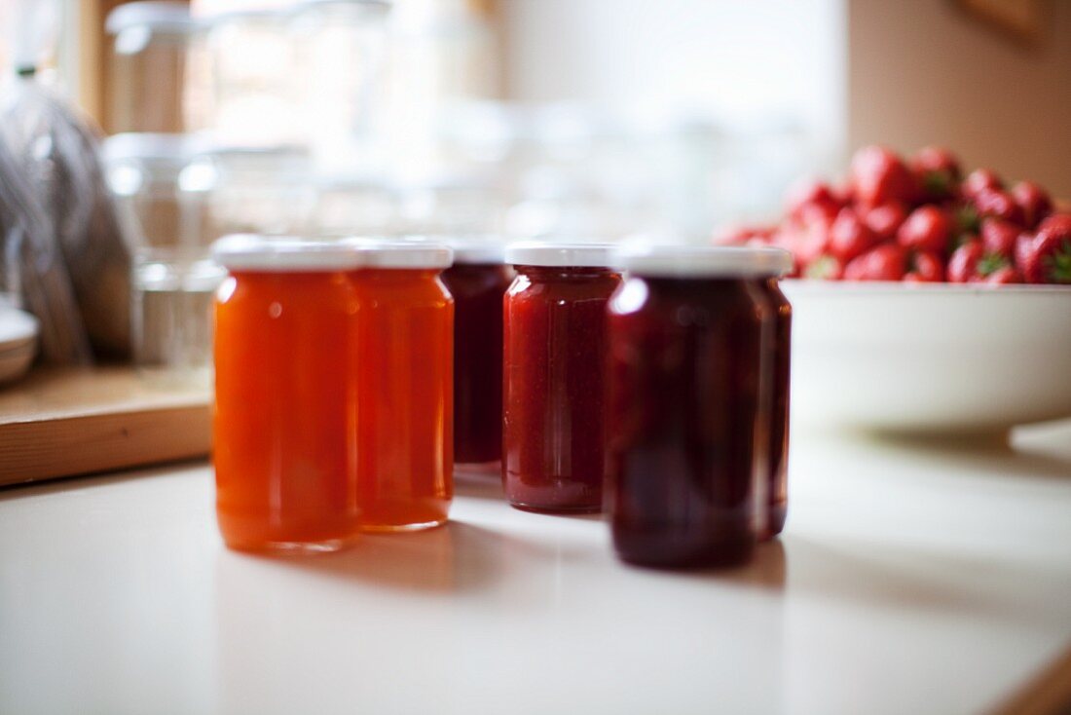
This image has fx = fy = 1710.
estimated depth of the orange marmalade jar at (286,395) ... 65.0 cm.
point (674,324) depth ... 61.9 cm.
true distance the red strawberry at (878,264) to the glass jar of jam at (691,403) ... 40.0 cm.
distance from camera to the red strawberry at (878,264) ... 98.7 cm.
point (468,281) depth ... 77.4 cm.
